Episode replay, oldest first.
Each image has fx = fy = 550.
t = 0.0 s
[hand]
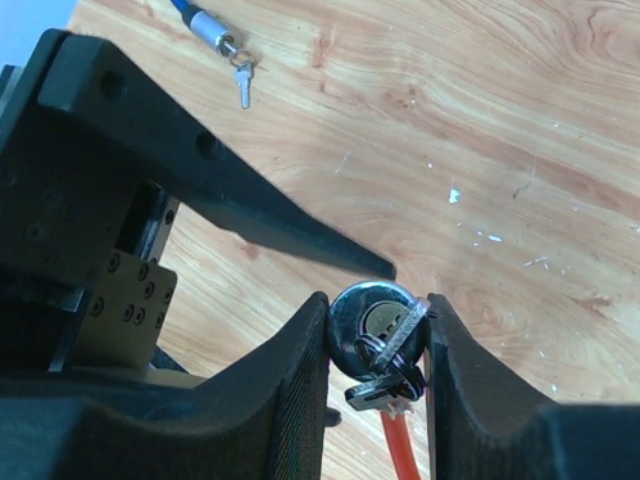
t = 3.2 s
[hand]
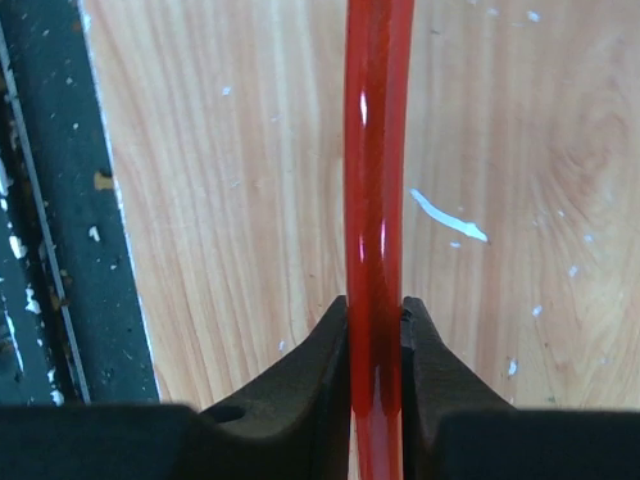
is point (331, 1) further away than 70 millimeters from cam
yes
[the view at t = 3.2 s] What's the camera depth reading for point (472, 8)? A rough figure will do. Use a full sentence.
Point (472, 8) appears at a camera distance of 172 millimeters.
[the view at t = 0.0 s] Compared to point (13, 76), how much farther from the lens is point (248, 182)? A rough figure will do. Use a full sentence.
The depth offset of point (248, 182) relative to point (13, 76) is 29 millimeters.
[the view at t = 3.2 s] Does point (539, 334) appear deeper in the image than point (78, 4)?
yes
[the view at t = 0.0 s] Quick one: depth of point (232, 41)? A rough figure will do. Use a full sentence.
Point (232, 41) has a depth from the camera of 488 millimeters.
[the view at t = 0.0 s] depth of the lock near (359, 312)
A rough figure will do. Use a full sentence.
The lock near (359, 312) appears at a camera distance of 132 millimeters.
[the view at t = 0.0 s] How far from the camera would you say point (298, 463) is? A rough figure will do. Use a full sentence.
In camera coordinates, point (298, 463) has a depth of 90 millimeters.
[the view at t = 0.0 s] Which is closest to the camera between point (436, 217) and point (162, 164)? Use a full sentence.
Looking at point (436, 217) and point (162, 164), what sits nearer the lens is point (162, 164).
